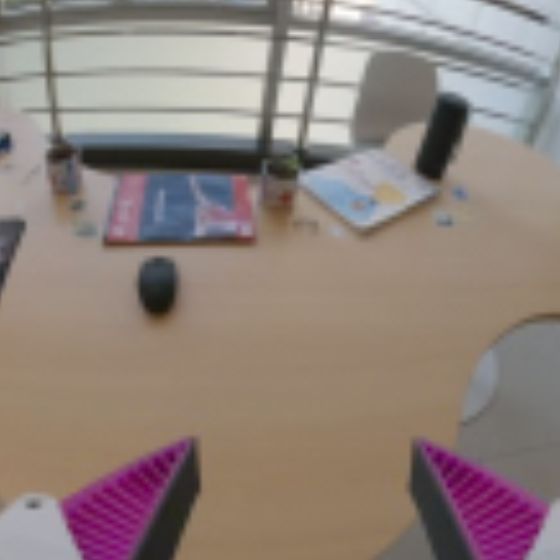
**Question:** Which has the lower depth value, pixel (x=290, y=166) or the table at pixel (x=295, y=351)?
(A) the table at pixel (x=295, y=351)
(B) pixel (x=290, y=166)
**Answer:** (A) the table at pixel (x=295, y=351)

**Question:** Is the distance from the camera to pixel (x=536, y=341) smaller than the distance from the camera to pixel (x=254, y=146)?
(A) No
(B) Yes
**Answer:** (B) Yes

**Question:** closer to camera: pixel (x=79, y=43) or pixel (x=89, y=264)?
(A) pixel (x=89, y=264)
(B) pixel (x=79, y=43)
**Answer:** (A) pixel (x=89, y=264)

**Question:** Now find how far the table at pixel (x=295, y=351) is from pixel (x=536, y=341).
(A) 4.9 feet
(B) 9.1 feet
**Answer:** (A) 4.9 feet

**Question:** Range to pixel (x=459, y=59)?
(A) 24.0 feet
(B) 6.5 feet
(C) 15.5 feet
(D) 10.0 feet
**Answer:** (B) 6.5 feet

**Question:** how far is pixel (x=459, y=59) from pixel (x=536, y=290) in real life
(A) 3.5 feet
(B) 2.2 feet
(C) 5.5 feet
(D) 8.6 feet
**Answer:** (C) 5.5 feet

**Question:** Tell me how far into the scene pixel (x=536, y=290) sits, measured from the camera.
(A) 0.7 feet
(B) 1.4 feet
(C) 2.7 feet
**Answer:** (C) 2.7 feet

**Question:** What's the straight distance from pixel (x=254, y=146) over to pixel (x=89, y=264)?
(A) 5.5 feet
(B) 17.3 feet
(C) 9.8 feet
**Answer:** (A) 5.5 feet

